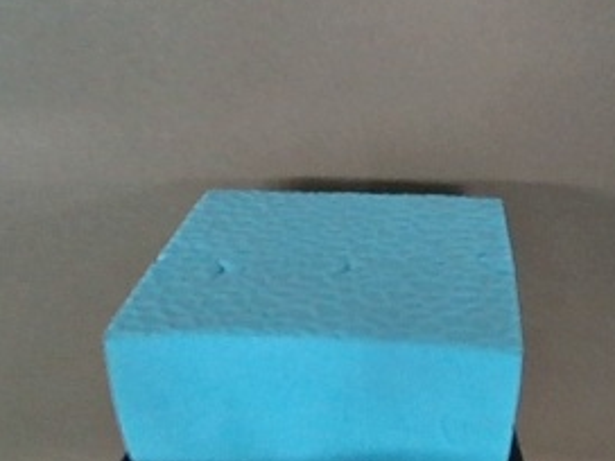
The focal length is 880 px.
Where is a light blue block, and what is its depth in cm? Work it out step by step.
Pixel: (315, 353)
Edges: (120, 429), (508, 442)
Span in the image = √((508 - 120)² + (442 - 429)²) = 388 px
Actual span ≈ 5.5 cm
Distance = focal length · actual span / span in the image = 880 · 5.5 / 388 = 12.5 cm
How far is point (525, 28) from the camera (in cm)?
17.7
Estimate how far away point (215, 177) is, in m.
0.193
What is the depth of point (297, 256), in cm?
14.2
